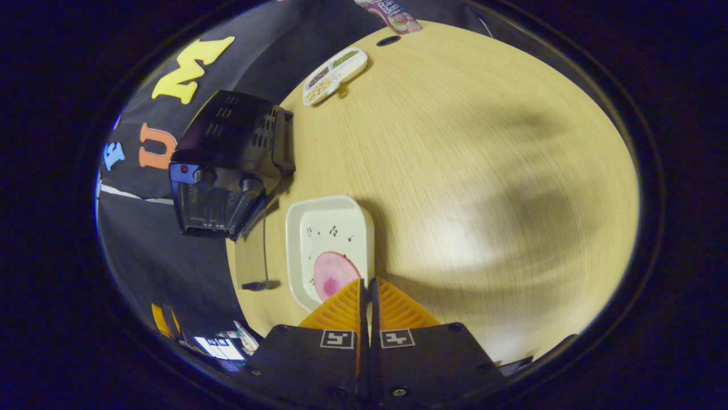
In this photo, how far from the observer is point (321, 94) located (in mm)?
236

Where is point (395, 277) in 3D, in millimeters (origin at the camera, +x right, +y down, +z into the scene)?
(26, 66, 146)

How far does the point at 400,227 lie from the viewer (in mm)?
150

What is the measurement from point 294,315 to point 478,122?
0.385 m

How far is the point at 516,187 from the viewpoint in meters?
0.094

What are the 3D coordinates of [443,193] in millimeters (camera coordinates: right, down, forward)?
(60, -13, 130)

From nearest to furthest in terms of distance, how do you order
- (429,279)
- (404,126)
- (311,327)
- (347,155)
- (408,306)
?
(311,327) < (408,306) < (429,279) < (404,126) < (347,155)

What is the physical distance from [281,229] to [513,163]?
1.048 feet

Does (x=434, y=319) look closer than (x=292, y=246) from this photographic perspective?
Yes

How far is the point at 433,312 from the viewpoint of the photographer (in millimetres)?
118

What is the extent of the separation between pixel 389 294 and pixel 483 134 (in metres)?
0.156

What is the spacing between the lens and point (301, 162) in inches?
10.43

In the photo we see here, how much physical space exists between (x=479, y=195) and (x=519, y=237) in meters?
0.047

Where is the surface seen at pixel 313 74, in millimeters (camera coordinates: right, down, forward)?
(-118, -348, 293)

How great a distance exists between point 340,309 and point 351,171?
0.151 m

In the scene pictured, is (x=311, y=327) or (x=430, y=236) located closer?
(x=311, y=327)

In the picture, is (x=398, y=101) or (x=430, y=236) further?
(x=398, y=101)

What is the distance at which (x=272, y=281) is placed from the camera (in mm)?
303

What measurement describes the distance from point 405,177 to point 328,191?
0.099 m

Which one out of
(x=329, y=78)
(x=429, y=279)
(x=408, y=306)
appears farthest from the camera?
(x=329, y=78)

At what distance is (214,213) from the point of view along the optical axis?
0.378m

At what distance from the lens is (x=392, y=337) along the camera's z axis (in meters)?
0.062

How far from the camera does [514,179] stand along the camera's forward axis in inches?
3.75
